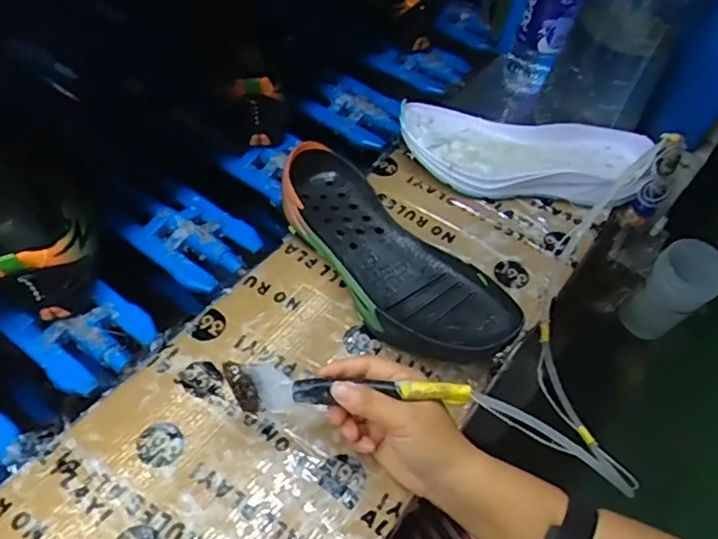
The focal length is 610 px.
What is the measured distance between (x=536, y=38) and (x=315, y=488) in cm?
57.6

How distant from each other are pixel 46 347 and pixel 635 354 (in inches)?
35.26

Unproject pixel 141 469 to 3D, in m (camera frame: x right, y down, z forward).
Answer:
(-0.161, 0.148, 0.452)

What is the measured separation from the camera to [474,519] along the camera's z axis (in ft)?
1.401

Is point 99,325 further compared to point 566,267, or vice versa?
point 566,267

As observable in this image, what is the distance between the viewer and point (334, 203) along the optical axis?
0.600m

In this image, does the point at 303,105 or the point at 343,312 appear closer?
the point at 343,312

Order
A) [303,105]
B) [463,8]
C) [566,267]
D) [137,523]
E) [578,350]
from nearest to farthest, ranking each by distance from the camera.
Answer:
[137,523]
[566,267]
[303,105]
[463,8]
[578,350]

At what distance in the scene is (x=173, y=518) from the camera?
0.434 m

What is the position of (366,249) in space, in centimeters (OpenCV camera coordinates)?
(0.7, -1.9, 57.4)

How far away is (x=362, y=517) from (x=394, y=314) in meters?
0.173

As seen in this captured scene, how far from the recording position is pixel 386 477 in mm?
466

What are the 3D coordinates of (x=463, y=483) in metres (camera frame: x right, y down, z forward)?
(0.072, 0.147, 0.420)

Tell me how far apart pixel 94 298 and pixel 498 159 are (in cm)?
44.2

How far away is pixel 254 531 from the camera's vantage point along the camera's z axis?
1.427 ft

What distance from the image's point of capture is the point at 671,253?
738 mm

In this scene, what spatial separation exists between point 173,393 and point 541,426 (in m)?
0.285

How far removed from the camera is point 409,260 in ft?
1.886

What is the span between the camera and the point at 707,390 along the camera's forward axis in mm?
1135

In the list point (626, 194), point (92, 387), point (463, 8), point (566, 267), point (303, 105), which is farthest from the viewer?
point (463, 8)

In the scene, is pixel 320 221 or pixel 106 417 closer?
pixel 106 417

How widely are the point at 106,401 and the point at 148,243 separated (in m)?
0.202

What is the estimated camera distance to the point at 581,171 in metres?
0.695
